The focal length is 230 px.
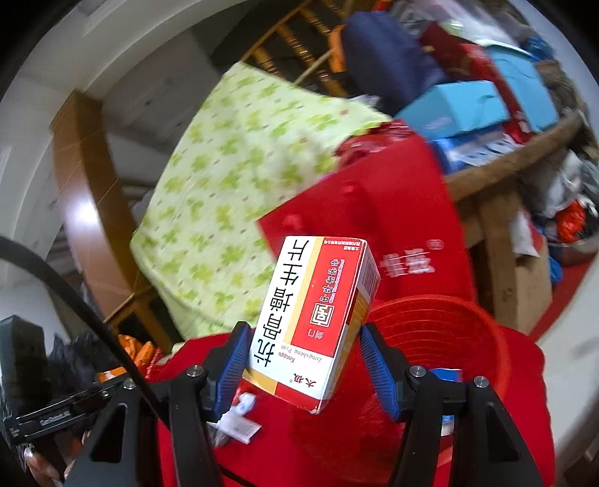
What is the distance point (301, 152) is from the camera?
0.710 metres

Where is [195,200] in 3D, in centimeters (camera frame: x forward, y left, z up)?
(116.2, 56.7, 24.3)

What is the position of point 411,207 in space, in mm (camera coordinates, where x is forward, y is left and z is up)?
(261, -138, 47)

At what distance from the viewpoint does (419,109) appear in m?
0.424

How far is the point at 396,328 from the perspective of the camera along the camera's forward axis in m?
0.297

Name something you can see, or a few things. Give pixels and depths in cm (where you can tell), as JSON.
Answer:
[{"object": "blue packet", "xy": [446, 375]}, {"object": "white scrap", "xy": [238, 420], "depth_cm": 34.5}, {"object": "basket", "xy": [457, 330], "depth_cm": 22.5}]

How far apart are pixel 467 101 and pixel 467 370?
1.678ft

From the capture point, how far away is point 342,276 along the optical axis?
0.328 ft

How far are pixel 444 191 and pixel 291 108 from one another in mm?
779

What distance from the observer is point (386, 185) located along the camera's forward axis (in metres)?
0.270

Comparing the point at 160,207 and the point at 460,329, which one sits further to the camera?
the point at 160,207

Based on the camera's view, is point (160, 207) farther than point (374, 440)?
Yes

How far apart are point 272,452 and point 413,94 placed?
83.7 centimetres

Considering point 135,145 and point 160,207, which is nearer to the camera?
point 160,207

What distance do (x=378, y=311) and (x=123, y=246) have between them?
1432mm

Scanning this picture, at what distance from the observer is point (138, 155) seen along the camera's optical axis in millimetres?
2565

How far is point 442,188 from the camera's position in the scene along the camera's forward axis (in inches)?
9.02

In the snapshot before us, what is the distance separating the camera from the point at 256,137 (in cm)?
91.0
